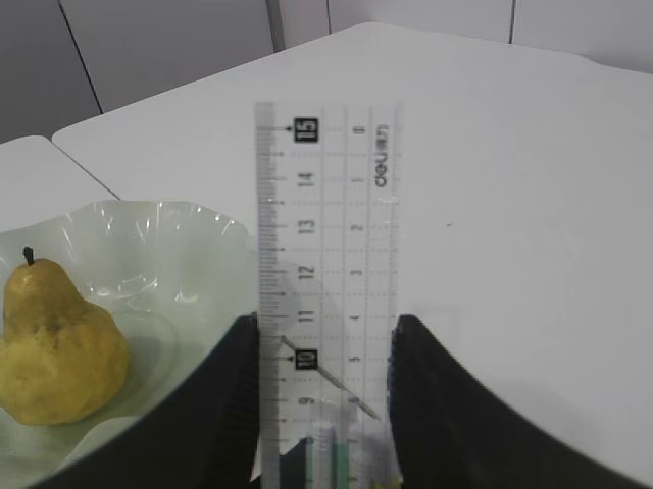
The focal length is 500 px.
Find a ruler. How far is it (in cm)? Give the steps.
Location: (328, 160)
Endpoints: (259, 295), (395, 295)
Size in the image = 395 - 259 = 136 px
Actual size ≈ 3.1 cm
Depth = focal length · actual size / size in the image = 500 · 3.1 / 136 = 11.4 cm
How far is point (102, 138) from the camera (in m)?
0.619
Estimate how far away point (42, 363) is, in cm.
25.3
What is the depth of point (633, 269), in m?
0.347
